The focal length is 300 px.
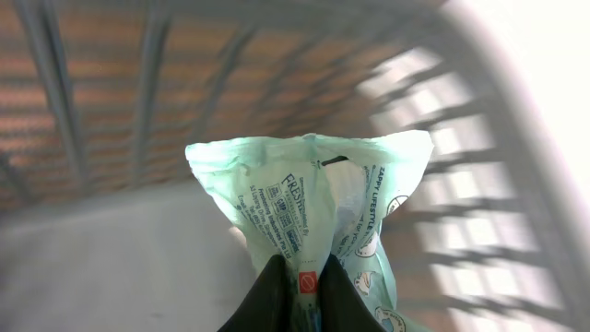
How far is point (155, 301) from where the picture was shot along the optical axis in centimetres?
26.9

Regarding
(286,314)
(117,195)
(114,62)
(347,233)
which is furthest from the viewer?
(117,195)

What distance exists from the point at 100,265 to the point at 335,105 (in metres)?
0.244

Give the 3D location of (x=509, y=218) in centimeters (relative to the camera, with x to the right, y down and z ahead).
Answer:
(13.9, 3.4, 19.5)

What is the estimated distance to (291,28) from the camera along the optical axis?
0.140 m

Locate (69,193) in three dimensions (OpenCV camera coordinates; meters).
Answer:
(-0.180, 0.021, 0.234)

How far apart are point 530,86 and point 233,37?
7.23 inches

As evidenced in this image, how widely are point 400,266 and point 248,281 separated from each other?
155 mm

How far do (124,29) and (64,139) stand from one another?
92 mm

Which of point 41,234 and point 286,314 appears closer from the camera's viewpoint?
point 286,314

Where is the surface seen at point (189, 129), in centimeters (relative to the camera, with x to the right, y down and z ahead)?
(-7.3, -2.5, 20.2)

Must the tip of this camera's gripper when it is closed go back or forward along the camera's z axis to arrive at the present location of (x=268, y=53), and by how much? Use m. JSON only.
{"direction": "forward", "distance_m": 0.058}

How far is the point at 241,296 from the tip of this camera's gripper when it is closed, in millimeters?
240

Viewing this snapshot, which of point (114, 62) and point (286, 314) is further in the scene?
point (114, 62)

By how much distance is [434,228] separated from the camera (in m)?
0.238

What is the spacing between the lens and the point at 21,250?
23.7cm

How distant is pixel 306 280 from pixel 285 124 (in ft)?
0.604

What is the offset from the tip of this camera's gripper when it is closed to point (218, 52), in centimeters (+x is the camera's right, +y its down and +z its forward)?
(-3.6, -8.7, 4.4)

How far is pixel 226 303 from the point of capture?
0.297m

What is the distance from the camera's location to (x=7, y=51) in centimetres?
10.4

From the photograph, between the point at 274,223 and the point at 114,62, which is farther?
the point at 114,62

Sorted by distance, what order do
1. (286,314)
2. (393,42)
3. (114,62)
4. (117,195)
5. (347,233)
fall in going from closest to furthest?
(286,314) → (347,233) → (114,62) → (393,42) → (117,195)

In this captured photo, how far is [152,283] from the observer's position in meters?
0.273

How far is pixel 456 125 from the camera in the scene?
20.8 centimetres

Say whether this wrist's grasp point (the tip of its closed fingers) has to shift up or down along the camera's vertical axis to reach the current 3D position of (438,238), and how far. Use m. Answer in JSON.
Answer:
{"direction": "down", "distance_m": 0.024}

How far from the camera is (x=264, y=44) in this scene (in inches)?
5.70
